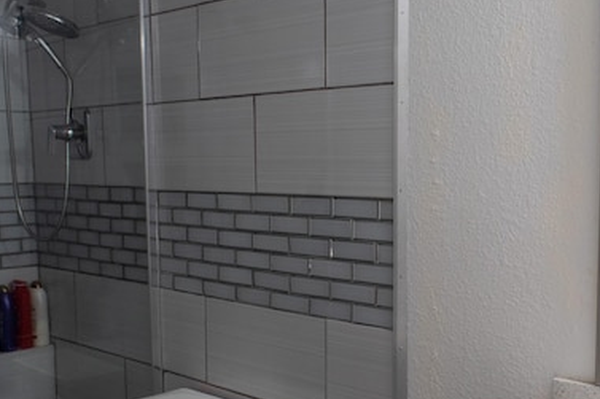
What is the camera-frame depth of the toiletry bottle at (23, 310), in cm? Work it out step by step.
Edges: (20, 280), (25, 349)
True size across the line of sight: about 18.4 cm
Size in pixels = sqrt((25 - 20)^2 + (349 - 280)^2) = 69 px
Focal length: about 870 px
Distance = focal length * true size / size in pixels = 870 * 18.4 / 69 = 232.0 cm
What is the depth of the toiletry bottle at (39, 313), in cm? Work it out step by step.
Edges: (37, 280), (42, 346)
True size across the line of sight: about 17.7 cm
Size in pixels = sqrt((42 - 37)^2 + (346 - 280)^2) = 66 px
Distance = focal length * true size / size in pixels = 870 * 17.7 / 66 = 233.3 cm
